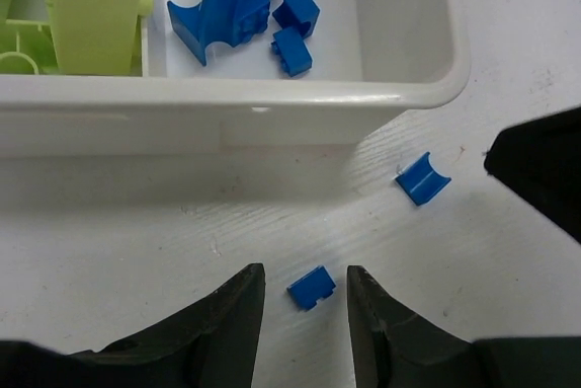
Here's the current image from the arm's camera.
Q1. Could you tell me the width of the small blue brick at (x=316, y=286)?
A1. 0.011 metres

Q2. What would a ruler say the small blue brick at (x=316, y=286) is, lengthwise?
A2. 0.017 metres

